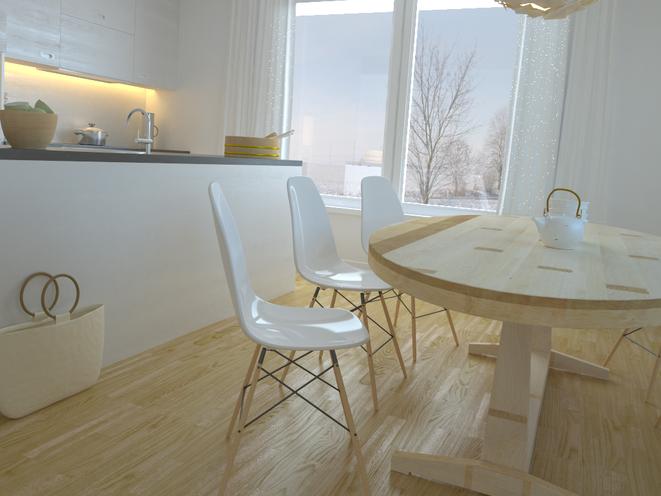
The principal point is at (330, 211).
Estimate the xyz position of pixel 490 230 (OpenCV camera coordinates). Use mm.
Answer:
(681, 80, 2426)

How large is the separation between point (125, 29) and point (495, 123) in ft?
10.9

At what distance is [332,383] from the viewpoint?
8.27 feet

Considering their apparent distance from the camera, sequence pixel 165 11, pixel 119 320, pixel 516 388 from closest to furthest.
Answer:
pixel 516 388 < pixel 119 320 < pixel 165 11

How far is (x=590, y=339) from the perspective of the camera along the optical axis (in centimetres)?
345

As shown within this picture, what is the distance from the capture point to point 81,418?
2.06 m

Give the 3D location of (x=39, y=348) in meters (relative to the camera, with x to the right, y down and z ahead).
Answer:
(-1.05, 0.49, 2.05)

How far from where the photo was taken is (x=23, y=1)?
417cm

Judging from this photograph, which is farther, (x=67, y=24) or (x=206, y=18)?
(x=206, y=18)

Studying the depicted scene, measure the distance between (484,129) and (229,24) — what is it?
2.57 m

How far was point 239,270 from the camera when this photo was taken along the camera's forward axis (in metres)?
1.86

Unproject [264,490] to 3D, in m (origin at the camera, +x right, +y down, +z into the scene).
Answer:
(-0.19, 0.83, 1.70)

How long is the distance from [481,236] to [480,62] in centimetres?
282

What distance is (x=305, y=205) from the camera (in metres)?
2.60

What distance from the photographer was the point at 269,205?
3.73 m

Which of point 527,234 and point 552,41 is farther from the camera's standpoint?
point 552,41

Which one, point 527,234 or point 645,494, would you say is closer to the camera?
point 645,494

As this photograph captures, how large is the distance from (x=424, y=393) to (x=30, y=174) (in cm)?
181

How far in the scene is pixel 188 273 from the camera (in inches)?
119

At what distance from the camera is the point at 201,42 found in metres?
5.62

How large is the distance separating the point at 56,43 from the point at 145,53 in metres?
0.99

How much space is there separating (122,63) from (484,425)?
171 inches

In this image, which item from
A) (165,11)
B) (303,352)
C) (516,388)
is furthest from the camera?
(165,11)
